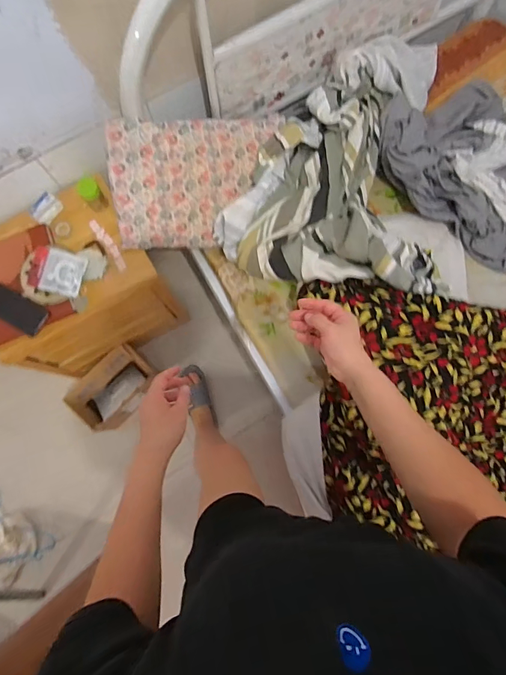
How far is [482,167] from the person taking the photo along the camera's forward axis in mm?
1044

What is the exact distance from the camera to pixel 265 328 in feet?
3.610

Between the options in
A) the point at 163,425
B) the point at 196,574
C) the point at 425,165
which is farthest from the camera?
the point at 425,165

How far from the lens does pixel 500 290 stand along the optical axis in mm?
1150

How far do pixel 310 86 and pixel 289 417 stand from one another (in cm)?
97.0

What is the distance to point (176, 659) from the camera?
535 millimetres

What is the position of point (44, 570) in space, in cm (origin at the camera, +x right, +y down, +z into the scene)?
(-72.5, 80.8, 137.7)

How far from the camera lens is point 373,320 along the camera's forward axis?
921mm

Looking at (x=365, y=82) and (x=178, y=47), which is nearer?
(x=178, y=47)

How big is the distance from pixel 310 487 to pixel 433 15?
1.462 meters

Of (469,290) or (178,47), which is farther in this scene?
(469,290)

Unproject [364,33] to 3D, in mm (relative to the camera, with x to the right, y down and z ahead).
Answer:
(314, -855, 1114)

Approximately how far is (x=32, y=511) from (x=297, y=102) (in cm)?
166.3

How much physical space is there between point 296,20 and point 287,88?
18.4 cm

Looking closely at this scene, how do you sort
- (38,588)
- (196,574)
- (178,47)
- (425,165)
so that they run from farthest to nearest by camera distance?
1. (38,588)
2. (425,165)
3. (178,47)
4. (196,574)

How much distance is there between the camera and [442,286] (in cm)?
96.9

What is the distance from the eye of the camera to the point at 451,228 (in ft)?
3.646

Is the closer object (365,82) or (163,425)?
(163,425)

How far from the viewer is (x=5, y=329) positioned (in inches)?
40.58

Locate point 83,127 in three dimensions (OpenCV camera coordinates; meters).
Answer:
(-0.434, -0.537, 1.011)

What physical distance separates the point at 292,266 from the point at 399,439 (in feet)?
1.989

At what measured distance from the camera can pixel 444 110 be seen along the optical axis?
116.9 cm

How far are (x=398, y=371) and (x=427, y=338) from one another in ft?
0.324
